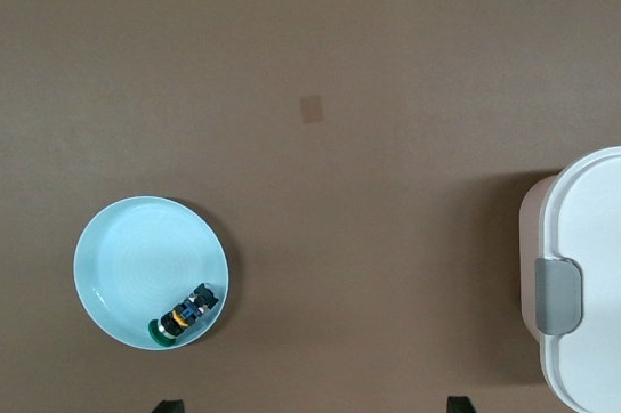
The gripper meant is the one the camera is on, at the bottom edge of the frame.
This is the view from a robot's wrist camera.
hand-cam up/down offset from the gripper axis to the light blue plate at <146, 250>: Up: 15 millimetres
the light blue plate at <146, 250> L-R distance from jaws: Left: 234 millimetres
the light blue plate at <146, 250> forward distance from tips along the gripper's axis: 373 millimetres
